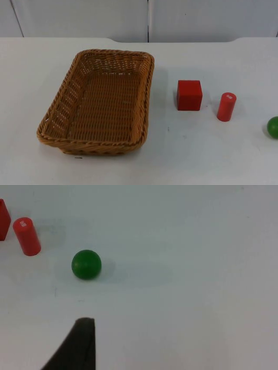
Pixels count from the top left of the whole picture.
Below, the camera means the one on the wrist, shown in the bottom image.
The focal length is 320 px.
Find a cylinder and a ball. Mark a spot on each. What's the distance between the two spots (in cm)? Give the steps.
Cylinder: at (27, 236), depth ≈ 47.0 cm
Ball: at (86, 264), depth ≈ 44.8 cm
Gap across the image ≈ 9.6 cm
Depth gap = 47.0 - 44.8 = 2.2 cm
Total distance = √(gap across the image² + depth gap²) = √(9.6² + 2.2²) = 9.8 cm
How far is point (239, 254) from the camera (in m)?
0.49
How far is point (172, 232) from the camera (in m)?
0.52
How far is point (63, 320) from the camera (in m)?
0.43
